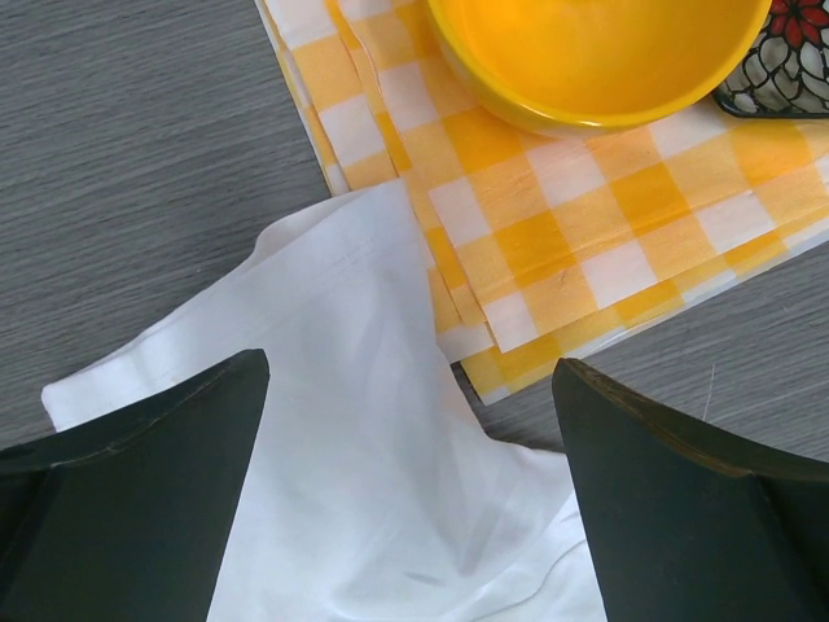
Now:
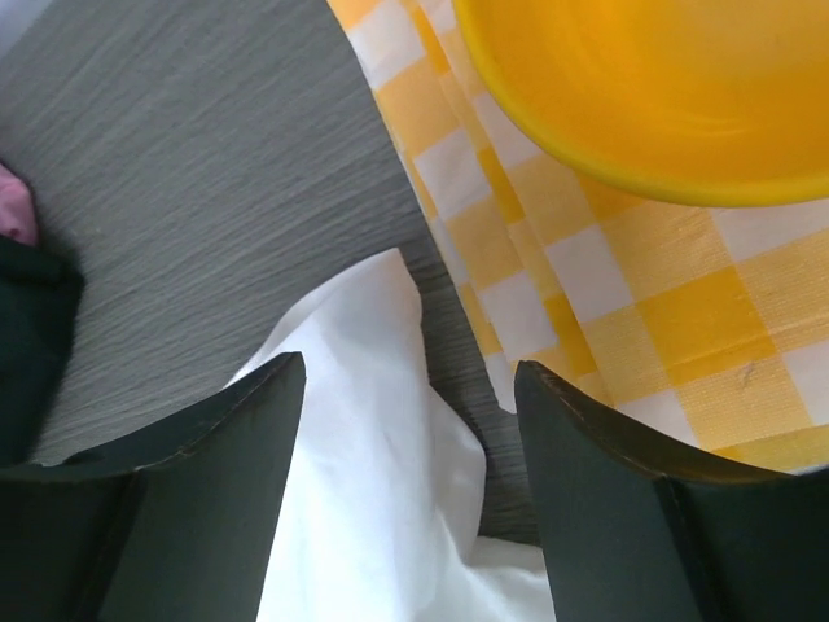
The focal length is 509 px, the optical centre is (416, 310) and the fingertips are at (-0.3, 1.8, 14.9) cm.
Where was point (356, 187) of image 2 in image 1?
[250, 134]
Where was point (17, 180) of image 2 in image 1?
out of view
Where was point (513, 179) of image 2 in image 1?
[404, 139]
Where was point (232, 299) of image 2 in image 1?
[73, 236]
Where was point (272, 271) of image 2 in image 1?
[138, 206]
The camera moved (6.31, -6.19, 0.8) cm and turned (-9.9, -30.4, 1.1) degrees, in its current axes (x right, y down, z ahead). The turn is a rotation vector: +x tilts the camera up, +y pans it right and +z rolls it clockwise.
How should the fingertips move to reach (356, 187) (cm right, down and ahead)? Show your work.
In image 1: (250, 134)
Lens distortion: small
With the camera's turn undone = (250, 134) rotated by (9.9, 30.4, -1.1) degrees = (522, 35)
Shift in x = 522 - 356 = 166 px
Pixels from centre = 522 - 416 = 106 px
Depth = (focal length * move right - pixels from centre * move ahead) / shift = (509 * 6.31 - 106 * 0.8) / 166 = (3211.79 - 84.8) / 166 = 3126.99 / 166 = 18.8 cm
Right of the camera = (x - centre x) * depth / focal length = (356 - 416) * 18.8 / 509 = -2.2 cm
Down from the camera = (y - centre y) * depth / focal length = (187 - 310) * 18.8 / 509 = -4.5 cm
Offset = (right, down, depth) - fingertips = (-2.2, -4.5, 18.8) - (-0.3, 1.8, 14.9) = (-1.9, -6.3, 3.9) cm
Between the fingers? no
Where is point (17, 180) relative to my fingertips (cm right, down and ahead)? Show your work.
In image 1: out of view, so can't triangulate
Depth by eye ~ 27.9 cm
Right of the camera ~ -22.2 cm
Down from the camera ~ -7.2 cm
Offset = (right, down, depth) - fingertips = (-22.2, -7.2, 27.9) - (-0.3, 1.8, 14.9) = (-21.9, -9.0, 13.0) cm
Between the fingers? no
